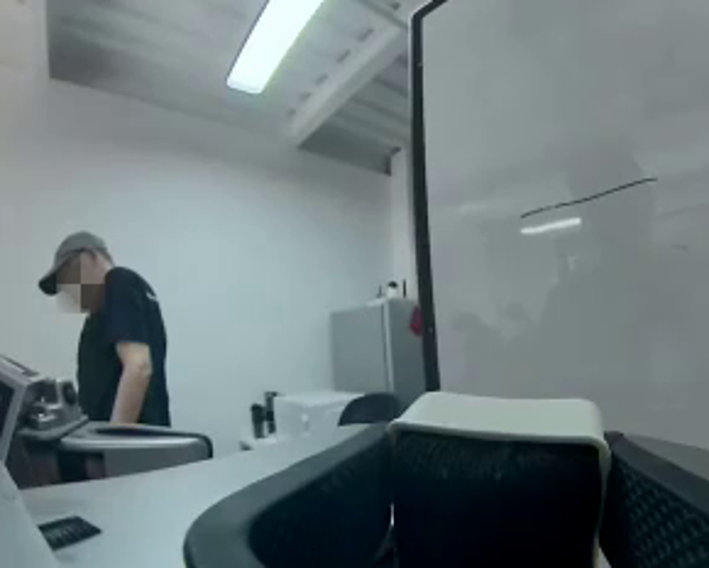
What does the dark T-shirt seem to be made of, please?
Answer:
Fabric, perhaps cotton
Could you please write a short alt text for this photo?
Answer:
A person in a cap and dark T-shirt stands looking down in a white-walled room with a large whiteboard on the right.
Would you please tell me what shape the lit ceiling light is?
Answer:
It is a long, narrow rectangle with rounded corners.
Now find how far the spot at pixel (282, 106) is from the spot at pixel (539, 476). Measure in cm.
Answer:
301 cm.
How far apart are the spot at pixel (631, 157) and the point at pixel (499, 564) in real space, point to point? Measure in cm.
Answer:
30 cm.
Give me the range from the camera to the point at pixel (499, 564). Measure in cm.
Answer:
9 cm.
